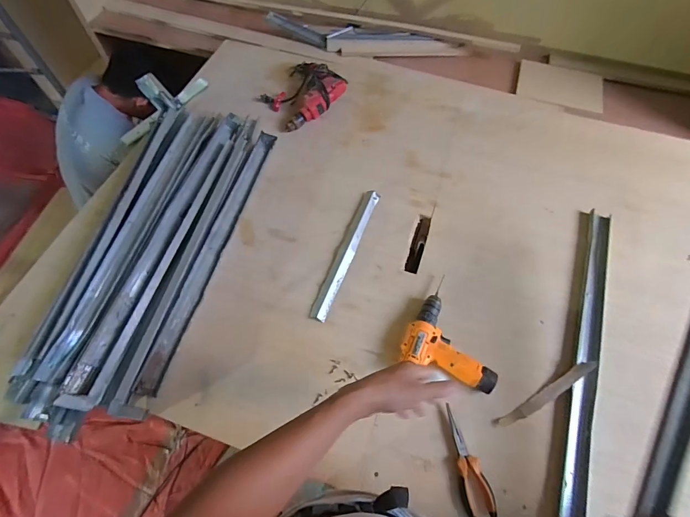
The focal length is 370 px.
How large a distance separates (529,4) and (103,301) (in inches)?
67.42

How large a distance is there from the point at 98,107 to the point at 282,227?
2.804 feet

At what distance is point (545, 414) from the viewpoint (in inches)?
29.46

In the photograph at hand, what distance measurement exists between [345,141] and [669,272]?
883 mm

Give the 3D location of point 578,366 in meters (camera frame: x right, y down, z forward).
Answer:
(0.496, 0.230, 0.780)

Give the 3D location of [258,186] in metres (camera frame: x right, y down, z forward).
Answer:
(-0.242, -0.201, 1.023)

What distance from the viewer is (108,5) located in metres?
1.637

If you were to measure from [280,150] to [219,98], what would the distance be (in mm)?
294

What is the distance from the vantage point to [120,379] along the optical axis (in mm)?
734

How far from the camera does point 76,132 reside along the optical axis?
49.68 inches

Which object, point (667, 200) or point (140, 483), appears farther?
point (140, 483)

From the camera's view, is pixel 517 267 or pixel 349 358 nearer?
pixel 349 358

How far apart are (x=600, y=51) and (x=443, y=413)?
1.448m

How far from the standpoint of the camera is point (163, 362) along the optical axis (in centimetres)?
79.0

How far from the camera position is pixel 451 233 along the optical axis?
955mm

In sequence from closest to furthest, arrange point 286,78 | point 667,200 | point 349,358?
point 349,358 → point 667,200 → point 286,78

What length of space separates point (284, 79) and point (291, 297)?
0.776m

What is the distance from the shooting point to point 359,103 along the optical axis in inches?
44.55

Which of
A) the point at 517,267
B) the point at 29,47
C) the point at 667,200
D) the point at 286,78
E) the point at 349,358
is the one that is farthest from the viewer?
the point at 29,47

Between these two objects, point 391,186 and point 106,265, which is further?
point 391,186

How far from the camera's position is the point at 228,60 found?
1.260 meters

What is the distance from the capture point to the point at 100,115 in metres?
1.266

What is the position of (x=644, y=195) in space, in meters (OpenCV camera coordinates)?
(0.825, -0.174, 1.008)
